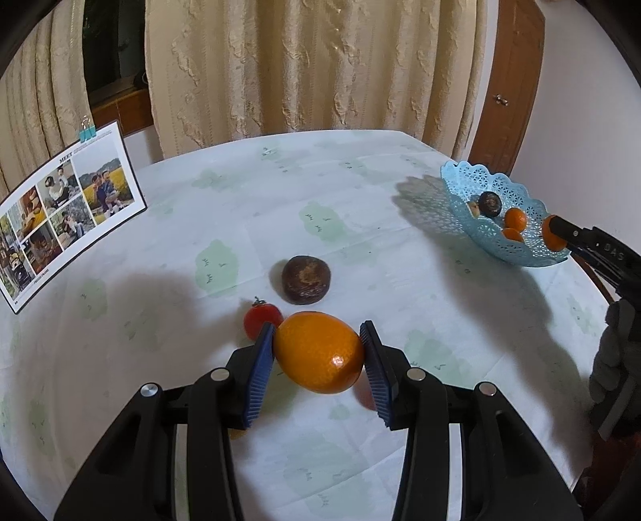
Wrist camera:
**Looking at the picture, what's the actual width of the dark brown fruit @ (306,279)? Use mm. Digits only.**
39

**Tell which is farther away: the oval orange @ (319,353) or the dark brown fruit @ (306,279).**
dark brown fruit

